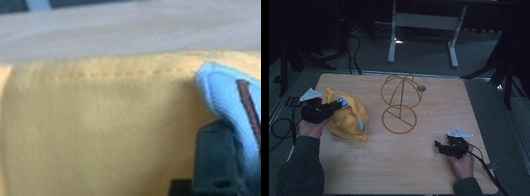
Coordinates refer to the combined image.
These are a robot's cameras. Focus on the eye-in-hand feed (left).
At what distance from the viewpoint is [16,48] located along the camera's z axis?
40.6 cm

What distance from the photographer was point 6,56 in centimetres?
39.6

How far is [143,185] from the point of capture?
14.7cm

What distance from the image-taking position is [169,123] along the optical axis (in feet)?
0.462

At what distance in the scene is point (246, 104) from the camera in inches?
4.13

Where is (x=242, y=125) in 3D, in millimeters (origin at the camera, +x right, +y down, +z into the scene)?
(27, 7, 101)

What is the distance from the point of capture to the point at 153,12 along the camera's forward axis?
46.5 centimetres

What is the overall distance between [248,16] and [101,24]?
0.533 ft

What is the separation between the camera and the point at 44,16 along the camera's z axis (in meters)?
0.444

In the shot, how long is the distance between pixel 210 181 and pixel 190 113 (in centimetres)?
5.9

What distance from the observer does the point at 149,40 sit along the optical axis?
430 mm

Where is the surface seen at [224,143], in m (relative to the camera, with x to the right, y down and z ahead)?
(0.021, 0.010, 0.093)
